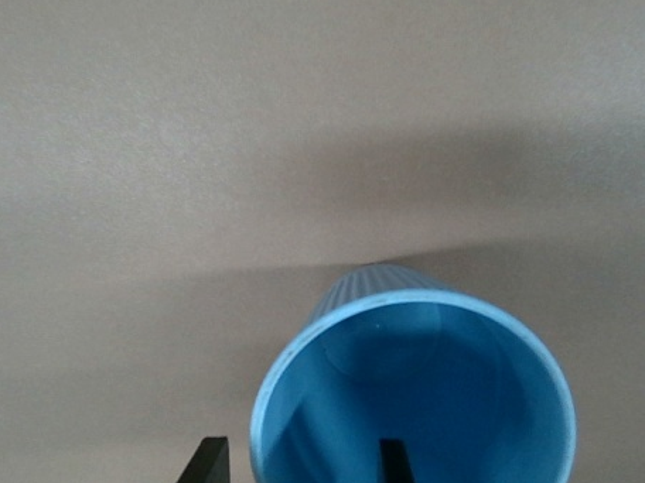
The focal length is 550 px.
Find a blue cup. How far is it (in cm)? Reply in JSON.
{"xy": [405, 358], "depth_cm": 23.9}
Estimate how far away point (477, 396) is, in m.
0.196
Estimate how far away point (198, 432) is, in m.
0.249
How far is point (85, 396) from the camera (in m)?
0.244
